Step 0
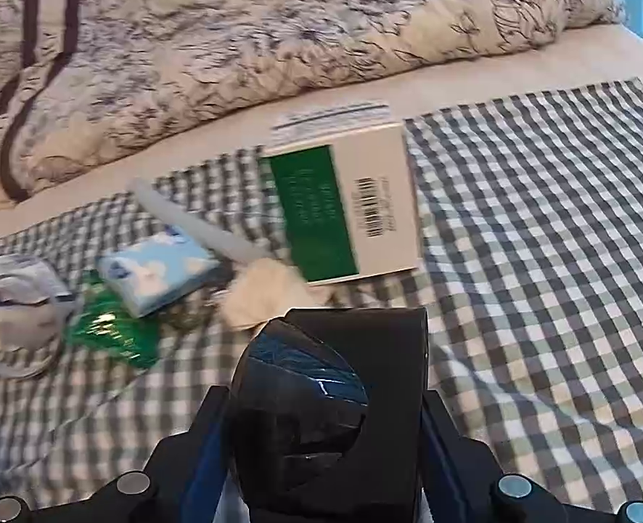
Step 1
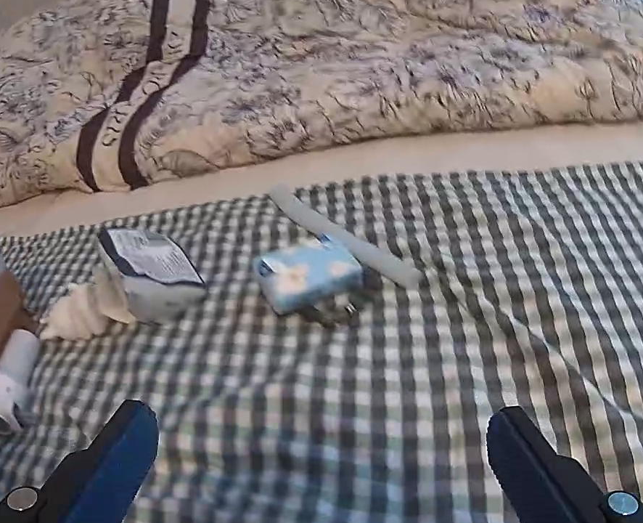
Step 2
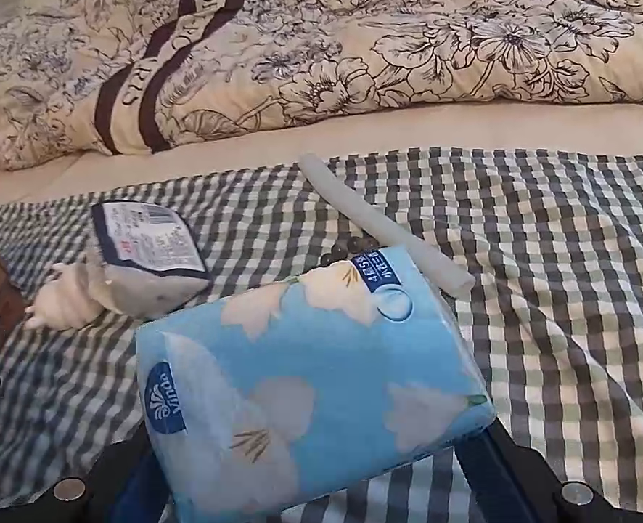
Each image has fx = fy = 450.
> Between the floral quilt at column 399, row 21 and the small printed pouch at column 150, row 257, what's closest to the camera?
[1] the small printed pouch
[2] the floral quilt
[1]
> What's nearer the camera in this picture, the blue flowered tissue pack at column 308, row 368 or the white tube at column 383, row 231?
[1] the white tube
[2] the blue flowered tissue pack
[2]
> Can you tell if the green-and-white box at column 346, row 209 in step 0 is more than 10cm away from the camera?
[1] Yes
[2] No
[1]
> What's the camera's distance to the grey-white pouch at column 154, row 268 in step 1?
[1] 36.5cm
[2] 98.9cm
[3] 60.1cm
[1]
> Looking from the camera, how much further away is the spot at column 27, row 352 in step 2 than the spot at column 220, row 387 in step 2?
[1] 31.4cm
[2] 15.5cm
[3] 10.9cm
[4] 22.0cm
[4]
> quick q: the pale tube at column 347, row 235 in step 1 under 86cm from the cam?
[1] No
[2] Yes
[2]
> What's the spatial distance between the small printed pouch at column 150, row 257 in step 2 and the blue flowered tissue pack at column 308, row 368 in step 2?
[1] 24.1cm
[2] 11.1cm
[1]
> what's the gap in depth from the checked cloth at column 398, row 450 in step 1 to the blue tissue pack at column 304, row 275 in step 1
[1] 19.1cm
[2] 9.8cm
[2]
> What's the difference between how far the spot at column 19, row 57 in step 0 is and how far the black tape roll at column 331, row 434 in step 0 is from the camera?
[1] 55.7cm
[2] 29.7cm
[1]
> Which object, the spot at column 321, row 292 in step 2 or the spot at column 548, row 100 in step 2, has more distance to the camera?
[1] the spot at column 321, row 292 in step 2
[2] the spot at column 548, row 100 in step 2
[2]
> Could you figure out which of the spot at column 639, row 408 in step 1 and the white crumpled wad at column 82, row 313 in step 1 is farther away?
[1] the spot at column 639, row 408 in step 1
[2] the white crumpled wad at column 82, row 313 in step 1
[2]
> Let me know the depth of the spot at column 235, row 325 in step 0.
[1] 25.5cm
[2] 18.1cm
[1]
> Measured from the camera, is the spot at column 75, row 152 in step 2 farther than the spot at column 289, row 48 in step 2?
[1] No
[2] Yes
[2]
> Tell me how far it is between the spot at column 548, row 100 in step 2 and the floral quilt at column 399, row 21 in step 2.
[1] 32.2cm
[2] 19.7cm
[2]
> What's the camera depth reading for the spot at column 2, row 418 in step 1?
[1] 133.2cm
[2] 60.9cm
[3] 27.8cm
[3]
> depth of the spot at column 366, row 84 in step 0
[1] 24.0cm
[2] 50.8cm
[2]
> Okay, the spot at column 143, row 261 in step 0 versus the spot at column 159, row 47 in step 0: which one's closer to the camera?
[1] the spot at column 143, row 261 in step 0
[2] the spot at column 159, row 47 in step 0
[1]
